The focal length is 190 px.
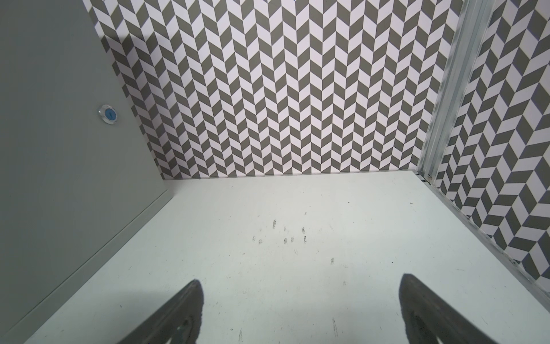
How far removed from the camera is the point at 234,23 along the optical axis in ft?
1.171

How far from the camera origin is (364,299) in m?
0.227

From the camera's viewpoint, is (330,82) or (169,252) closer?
(169,252)

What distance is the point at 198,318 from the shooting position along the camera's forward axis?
89 millimetres

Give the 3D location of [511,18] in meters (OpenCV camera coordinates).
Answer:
(0.323, -0.237, 0.289)

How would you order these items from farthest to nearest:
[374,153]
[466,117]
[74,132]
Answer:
[374,153] → [466,117] → [74,132]

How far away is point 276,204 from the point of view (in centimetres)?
38.8

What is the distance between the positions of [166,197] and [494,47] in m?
0.656

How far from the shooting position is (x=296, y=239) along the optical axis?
0.310m

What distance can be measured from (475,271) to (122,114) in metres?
0.564

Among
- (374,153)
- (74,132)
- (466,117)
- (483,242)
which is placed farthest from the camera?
(374,153)

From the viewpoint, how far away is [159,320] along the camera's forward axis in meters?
0.065

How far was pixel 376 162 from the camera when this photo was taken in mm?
496

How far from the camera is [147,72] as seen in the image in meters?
0.404

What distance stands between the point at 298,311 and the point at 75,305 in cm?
27.5

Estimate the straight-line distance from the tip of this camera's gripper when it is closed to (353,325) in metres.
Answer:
0.157

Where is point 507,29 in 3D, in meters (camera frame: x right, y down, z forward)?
(0.324, -0.226, 0.296)

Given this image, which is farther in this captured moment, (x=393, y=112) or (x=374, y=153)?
(x=374, y=153)

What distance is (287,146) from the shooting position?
477 mm

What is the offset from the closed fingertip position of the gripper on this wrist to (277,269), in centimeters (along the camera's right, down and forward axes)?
(-2.7, 6.2, 17.0)

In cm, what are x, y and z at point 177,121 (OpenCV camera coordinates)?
(-28.7, -13.8, 45.7)

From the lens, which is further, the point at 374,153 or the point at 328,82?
the point at 374,153

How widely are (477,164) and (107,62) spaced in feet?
2.107

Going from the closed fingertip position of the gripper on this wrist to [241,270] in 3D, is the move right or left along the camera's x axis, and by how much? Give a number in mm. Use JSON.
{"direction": "left", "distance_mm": 76}

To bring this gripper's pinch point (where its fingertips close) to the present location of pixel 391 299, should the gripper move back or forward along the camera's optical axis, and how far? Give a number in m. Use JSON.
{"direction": "forward", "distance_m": 0.133}

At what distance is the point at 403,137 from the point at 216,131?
45.3 centimetres

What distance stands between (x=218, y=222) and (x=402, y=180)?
40.5cm
